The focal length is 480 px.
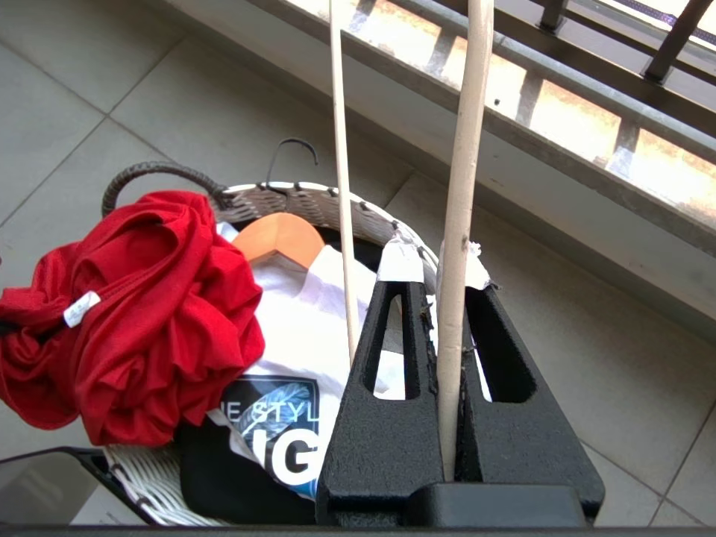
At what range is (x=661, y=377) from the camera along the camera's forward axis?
68.4cm

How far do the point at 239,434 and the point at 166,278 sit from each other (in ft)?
0.501

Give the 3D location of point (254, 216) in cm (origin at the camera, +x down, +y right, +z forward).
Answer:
(-5.9, -11.4, 55.5)

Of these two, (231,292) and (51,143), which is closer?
(231,292)

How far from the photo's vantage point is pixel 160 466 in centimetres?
47.3

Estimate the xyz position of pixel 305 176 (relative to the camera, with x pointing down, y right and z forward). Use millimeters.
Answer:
(-167, -92, 890)

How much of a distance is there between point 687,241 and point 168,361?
1.763ft

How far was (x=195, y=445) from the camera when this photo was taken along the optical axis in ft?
1.512

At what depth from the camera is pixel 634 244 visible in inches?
23.59

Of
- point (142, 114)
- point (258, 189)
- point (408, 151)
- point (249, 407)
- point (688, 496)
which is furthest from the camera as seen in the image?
point (142, 114)

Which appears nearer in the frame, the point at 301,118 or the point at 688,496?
the point at 688,496

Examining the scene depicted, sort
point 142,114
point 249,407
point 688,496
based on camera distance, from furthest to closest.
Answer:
point 142,114 > point 688,496 > point 249,407

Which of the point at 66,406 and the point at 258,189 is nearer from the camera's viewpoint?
the point at 66,406

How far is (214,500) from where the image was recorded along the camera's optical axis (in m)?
0.443

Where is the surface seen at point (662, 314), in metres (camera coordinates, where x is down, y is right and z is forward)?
(0.069, 0.459, 0.702)

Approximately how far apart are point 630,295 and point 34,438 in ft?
3.194

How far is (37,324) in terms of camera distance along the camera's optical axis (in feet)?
1.336

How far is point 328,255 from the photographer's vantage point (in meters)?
0.467

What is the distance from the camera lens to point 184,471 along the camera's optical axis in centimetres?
45.6

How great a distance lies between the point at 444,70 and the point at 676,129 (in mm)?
271

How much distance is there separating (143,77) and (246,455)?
0.867 metres

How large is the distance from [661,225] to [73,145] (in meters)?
1.035

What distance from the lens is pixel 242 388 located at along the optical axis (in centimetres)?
42.8
